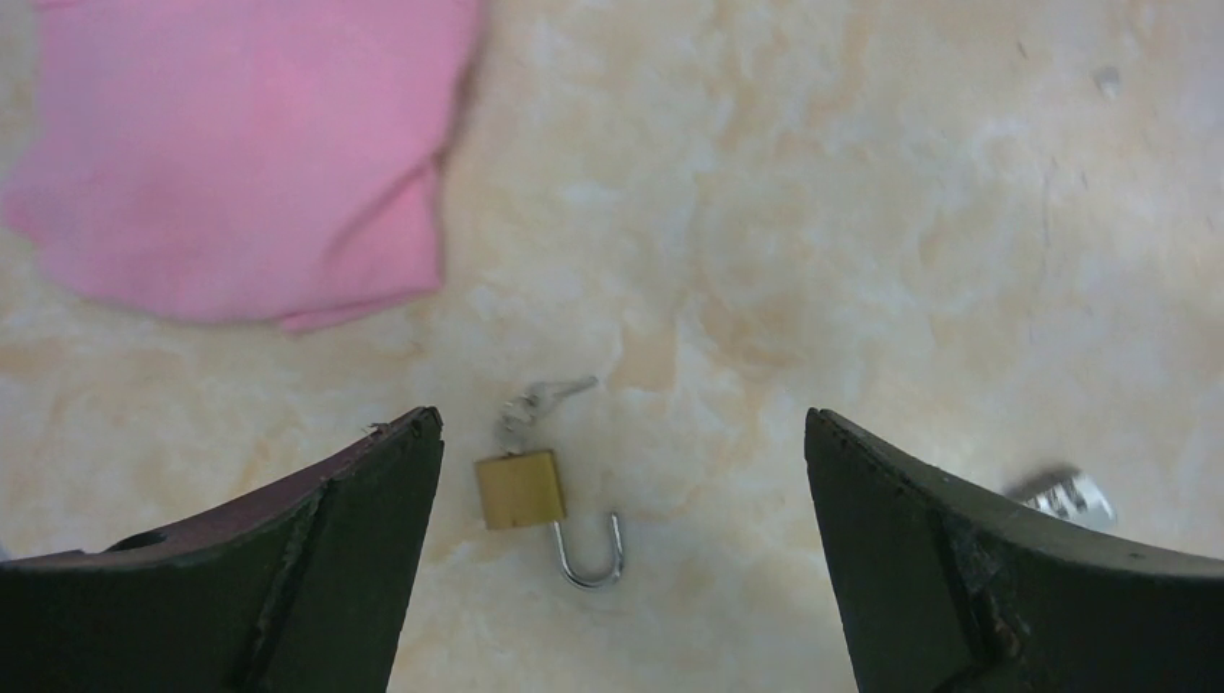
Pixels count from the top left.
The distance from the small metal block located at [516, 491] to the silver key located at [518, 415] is 3.4 cm.
